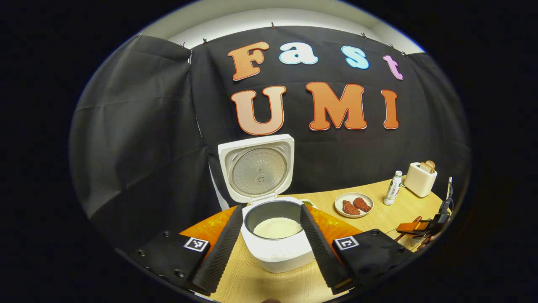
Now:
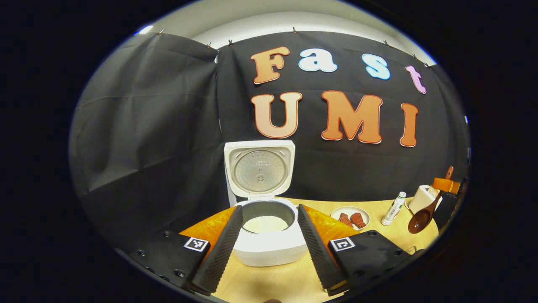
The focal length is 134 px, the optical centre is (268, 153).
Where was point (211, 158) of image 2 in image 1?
[195, 166]
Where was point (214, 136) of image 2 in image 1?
[195, 141]
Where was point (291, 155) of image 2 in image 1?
[290, 149]
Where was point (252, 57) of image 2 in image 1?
[229, 54]
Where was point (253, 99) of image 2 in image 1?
[233, 97]
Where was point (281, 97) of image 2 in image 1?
[264, 91]
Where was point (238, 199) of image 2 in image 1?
[230, 204]
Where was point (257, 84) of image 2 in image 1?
[236, 81]
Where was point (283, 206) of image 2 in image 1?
[290, 204]
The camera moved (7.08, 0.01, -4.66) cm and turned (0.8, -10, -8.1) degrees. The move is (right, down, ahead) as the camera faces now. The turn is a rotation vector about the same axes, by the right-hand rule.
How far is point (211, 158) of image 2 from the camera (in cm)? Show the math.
In image 1: (195, 166)
Lens distortion: too large to triangulate
Estimated depth: about 91.8 cm
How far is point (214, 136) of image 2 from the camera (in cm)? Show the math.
In image 1: (195, 141)
Lens distortion: too large to triangulate
Estimated depth: about 94.8 cm
